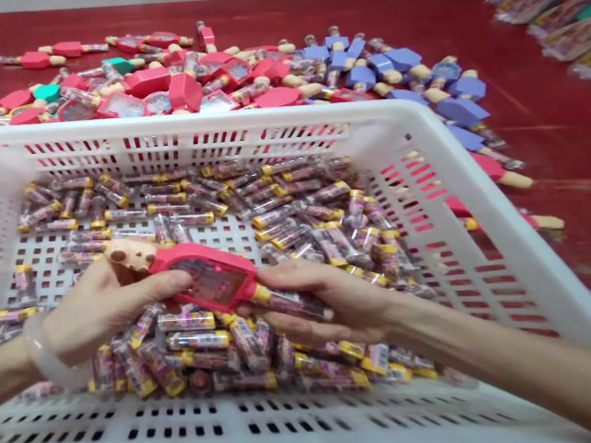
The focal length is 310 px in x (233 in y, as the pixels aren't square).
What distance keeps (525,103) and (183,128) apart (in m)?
0.747

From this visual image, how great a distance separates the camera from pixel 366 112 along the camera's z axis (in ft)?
1.506

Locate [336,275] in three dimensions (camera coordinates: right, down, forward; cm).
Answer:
(2.5, 5.2, 28.6)

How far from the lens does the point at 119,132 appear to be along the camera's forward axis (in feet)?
1.137

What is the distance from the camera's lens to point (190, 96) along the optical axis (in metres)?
0.398

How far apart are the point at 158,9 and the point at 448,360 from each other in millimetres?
1111

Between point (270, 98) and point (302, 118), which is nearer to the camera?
point (302, 118)

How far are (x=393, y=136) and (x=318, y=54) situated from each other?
0.437 meters

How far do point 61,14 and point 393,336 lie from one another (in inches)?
45.37

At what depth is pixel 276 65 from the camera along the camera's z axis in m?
0.561

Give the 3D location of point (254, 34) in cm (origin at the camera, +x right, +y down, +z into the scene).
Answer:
(-7.6, -63.3, 75.0)

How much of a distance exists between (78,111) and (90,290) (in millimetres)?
392

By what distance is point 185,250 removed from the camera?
0.253m

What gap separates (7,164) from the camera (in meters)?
0.315

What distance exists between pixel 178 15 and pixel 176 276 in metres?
0.981

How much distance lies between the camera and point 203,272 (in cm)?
25.9

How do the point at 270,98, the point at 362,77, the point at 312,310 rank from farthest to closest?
the point at 362,77 → the point at 270,98 → the point at 312,310

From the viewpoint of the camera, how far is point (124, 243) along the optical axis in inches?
8.75

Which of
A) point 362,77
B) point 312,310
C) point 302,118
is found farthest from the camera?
point 362,77

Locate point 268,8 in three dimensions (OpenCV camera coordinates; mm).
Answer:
(-42, -795, 817)

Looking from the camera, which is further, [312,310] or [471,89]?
[471,89]

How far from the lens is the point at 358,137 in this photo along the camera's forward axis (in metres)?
0.525
